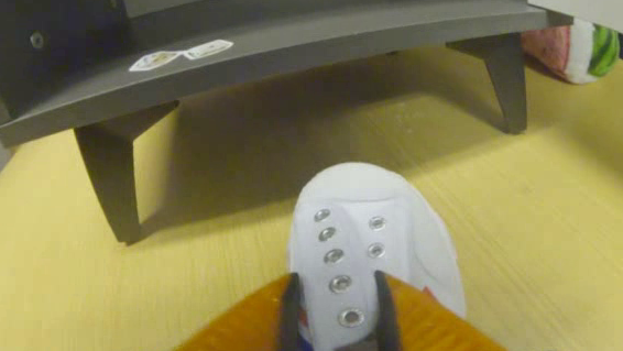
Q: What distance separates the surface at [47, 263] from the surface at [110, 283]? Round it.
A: 8 cm
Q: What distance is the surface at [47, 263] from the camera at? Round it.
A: 22 cm
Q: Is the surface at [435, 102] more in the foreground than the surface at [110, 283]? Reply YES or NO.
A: NO
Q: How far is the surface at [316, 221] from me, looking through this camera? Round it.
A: 16 cm
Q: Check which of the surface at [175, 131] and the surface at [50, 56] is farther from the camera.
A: the surface at [175, 131]
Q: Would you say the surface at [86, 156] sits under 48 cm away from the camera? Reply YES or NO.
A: YES
